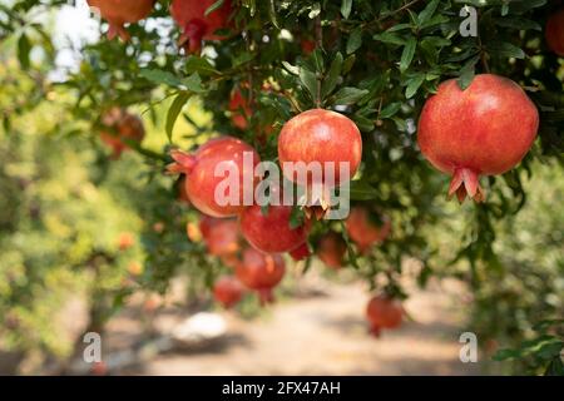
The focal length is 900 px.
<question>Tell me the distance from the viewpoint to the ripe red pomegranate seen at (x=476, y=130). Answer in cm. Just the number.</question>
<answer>73</answer>
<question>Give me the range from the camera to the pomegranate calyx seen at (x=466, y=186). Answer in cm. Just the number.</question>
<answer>75</answer>
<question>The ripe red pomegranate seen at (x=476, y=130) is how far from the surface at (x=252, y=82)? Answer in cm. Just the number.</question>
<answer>27</answer>
